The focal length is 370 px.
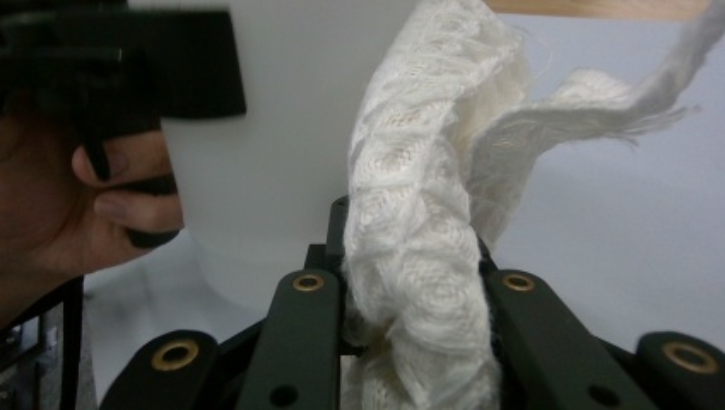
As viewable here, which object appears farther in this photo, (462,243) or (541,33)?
(541,33)

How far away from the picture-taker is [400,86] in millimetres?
84

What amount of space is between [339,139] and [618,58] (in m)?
0.309

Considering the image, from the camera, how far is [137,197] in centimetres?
16.4

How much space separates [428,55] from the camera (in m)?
0.088

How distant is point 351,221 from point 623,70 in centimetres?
31.4

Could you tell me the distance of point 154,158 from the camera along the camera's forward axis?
0.495ft

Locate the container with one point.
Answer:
[282,146]

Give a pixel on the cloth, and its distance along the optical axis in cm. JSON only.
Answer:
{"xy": [419, 231], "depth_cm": 6.9}

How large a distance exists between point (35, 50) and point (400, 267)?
91 millimetres

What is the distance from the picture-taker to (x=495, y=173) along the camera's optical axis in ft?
0.339

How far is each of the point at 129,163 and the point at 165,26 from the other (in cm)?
9.0

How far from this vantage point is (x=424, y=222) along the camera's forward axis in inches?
2.76

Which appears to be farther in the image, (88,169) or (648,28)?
(648,28)

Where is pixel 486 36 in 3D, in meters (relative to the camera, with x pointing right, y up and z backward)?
(0.032, 0.043, -0.093)

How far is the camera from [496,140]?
95 mm

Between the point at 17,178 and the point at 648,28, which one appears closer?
the point at 17,178

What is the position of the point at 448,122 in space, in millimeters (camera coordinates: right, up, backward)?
(19, 18, -81)

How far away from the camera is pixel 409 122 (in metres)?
0.079
